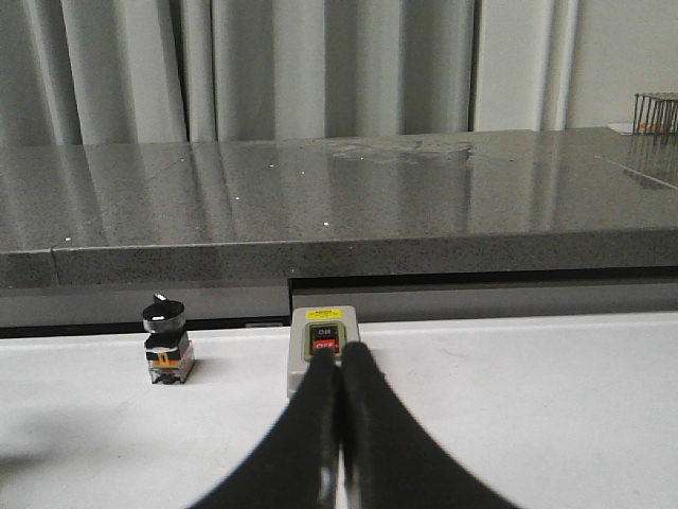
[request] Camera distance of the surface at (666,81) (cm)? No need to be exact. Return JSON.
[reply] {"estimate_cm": 108}
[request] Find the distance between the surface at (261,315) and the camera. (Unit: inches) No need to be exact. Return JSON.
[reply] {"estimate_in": 22}
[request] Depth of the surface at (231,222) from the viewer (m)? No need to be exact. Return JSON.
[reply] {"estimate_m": 0.58}
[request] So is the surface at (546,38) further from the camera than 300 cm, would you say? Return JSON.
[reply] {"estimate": false}
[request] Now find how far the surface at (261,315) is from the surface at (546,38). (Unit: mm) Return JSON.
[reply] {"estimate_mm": 841}
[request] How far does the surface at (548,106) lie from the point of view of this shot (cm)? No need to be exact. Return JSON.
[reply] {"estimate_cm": 110}
